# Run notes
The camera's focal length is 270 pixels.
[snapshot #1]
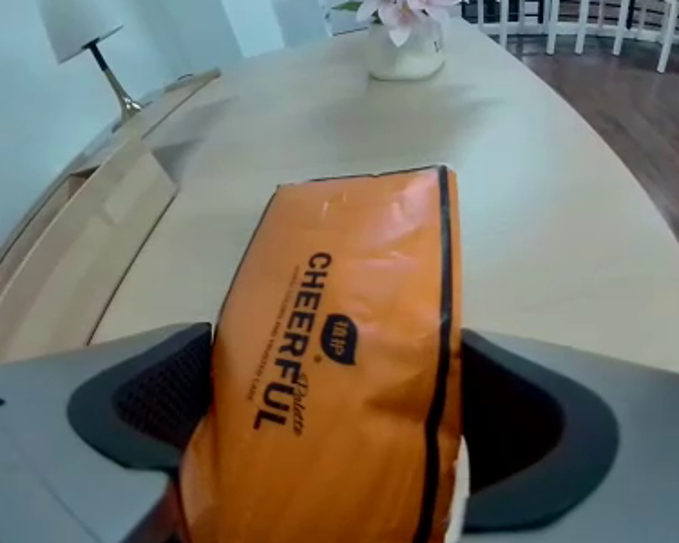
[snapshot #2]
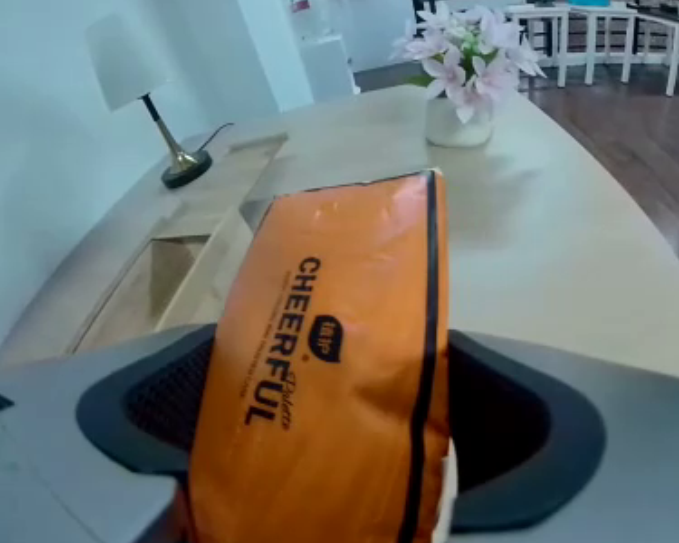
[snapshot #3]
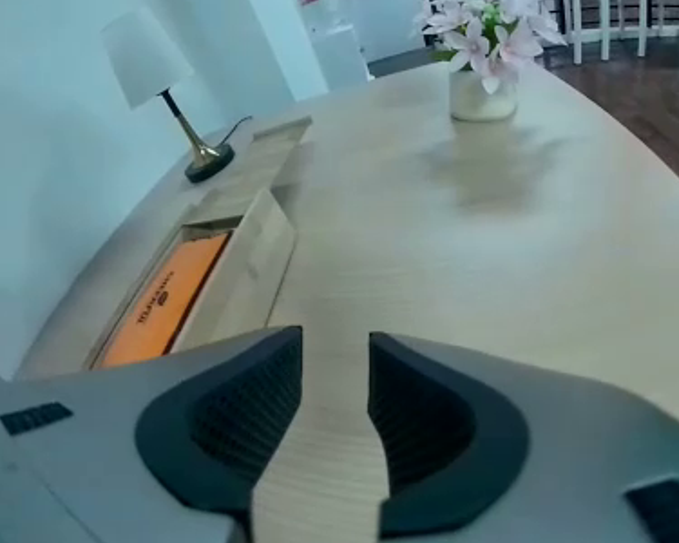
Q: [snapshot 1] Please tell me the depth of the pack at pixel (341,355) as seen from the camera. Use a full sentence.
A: Seen from the camera, the pack at pixel (341,355) lies at a depth of 10 cm.
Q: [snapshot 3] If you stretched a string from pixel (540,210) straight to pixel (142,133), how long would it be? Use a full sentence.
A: The 3D distance between pixel (540,210) and pixel (142,133) comes to 94 cm.
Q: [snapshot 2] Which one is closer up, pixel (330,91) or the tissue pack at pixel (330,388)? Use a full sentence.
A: Between pixel (330,91) and the tissue pack at pixel (330,388), the one more in the foreground is the tissue pack at pixel (330,388).
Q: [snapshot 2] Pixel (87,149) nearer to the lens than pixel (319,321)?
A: No
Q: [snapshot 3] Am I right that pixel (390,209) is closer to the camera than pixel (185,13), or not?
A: Yes
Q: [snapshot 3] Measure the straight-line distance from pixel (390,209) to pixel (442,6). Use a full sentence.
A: The straight-line distance between pixel (390,209) and pixel (442,6) is 29 cm.
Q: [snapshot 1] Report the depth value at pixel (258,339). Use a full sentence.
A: Pixel (258,339) appears at a camera distance of 11 cm.
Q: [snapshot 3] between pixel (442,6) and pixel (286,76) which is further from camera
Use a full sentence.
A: Checking pixel (442,6) against pixel (286,76), the farther from the camera turns out to be pixel (286,76).
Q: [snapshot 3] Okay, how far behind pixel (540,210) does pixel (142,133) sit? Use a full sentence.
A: The distance from the camera to pixel (142,133) minus the distance to pixel (540,210) comes out to 40 cm.
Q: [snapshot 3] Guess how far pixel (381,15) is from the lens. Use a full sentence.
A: The photo places pixel (381,15) at a depth of 365 cm.
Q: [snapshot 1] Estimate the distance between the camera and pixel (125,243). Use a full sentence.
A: Along the camera's viewing axis, pixel (125,243) is 22 cm out.
